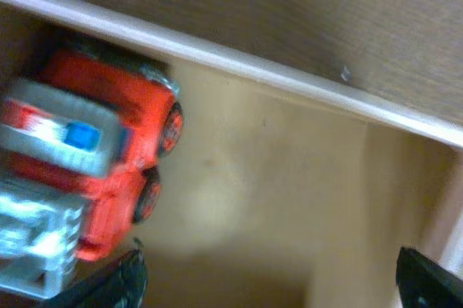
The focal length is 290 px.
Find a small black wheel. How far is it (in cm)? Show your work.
Pixel: (152, 188)
Edges: (142, 221), (155, 168)
Span in the image = √((155 - 142)² + (221 - 168)²) = 55 px
Actual span ≈ 3.4 cm
Distance from the camera = focal length × actual span / span in the image = 290 × 3.4 / 55 = 17.9 cm
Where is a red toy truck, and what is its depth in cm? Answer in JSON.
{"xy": [90, 125], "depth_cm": 11.7}
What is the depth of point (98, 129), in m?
0.118
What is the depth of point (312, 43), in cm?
17.8
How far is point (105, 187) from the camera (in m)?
0.134
